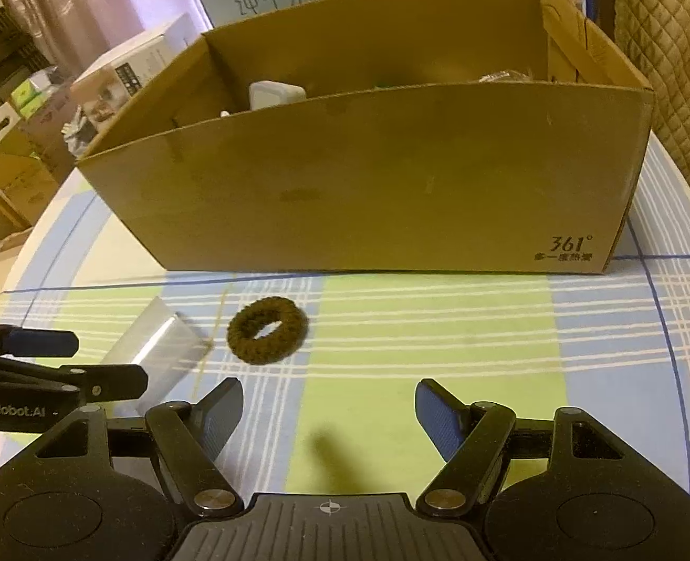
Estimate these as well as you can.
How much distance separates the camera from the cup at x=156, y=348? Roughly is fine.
about 240mm
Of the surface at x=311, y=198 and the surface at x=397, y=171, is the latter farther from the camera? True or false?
false
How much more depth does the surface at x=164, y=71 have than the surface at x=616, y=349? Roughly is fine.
about 100mm
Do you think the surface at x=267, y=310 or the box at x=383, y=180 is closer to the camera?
the box at x=383, y=180
